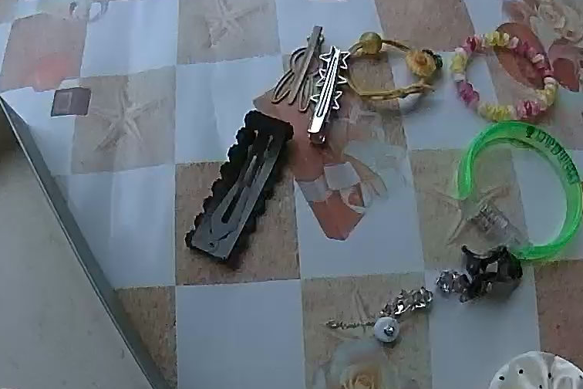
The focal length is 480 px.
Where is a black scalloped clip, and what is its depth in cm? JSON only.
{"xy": [246, 181], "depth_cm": 24.4}
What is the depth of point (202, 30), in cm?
27.4
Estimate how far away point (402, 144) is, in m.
0.243
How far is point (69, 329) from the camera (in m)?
0.238
